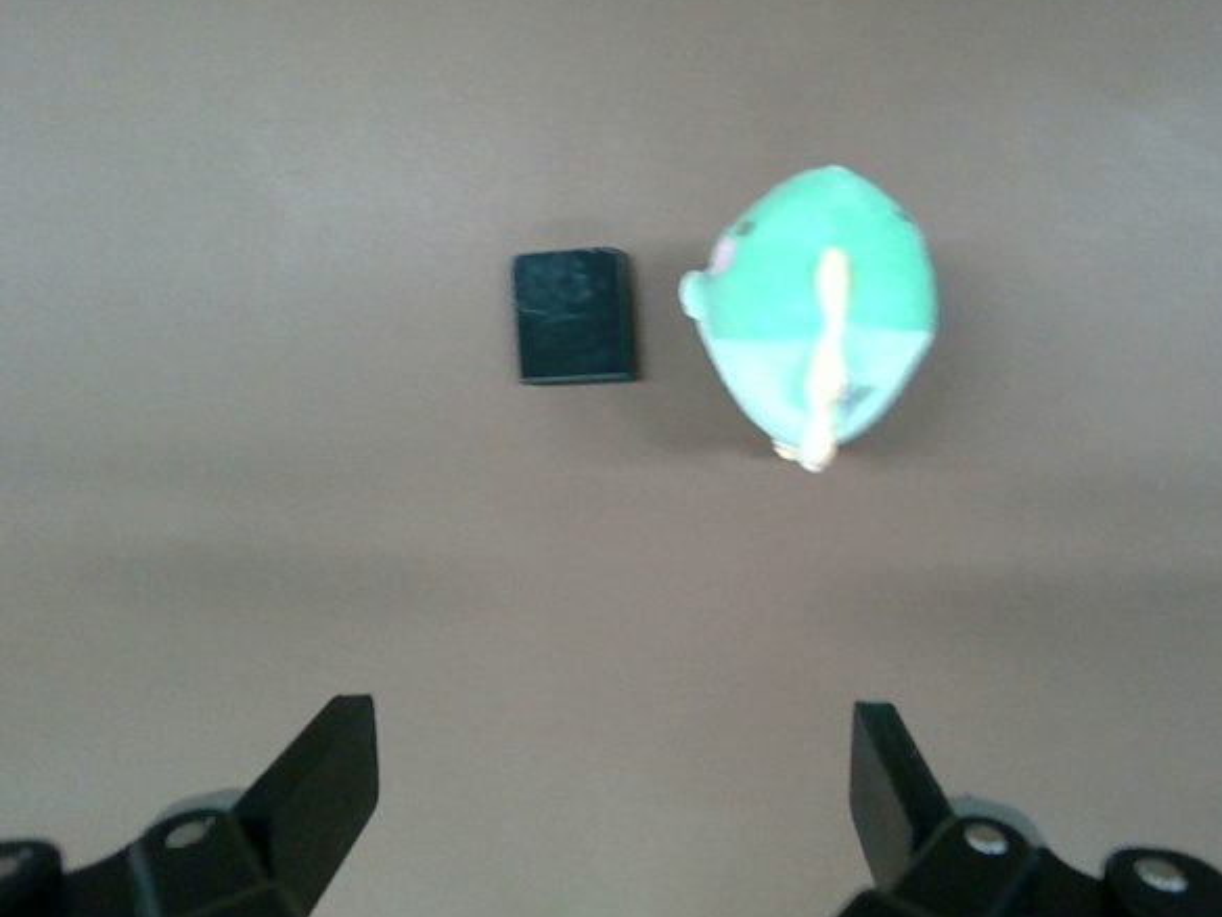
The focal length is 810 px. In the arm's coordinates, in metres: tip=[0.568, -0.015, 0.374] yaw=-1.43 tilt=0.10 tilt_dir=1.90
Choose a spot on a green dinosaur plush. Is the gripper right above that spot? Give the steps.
Green dinosaur plush: at (810, 302)
Spot straight below the gripper: (708, 439)
Gap right in the picture ≈ 0.053 m
Gap up in the picture ≈ 0.086 m
Picture right, in the arm's axes = (cos(yaw), sin(yaw)) = (cos(-1.43), sin(-1.43)) = (0.140, -0.990)
Picture up, in the arm's axes = (-sin(yaw), cos(yaw)) = (0.990, 0.140)
Move = gap right × picture right + gap up × picture up = 0.053 × (0.140, -0.990) + 0.086 × (0.990, 0.140) = (0.093, -0.040) m
Target = tip + move = (0.568, -0.015) + (0.093, -0.040) = (0.661, -0.055) m
Length of the move = √(0.093² + (-0.040)²) = 0.101 m
Lined up (within 0.02 m)? 0.101 ≥ 0.02, so no
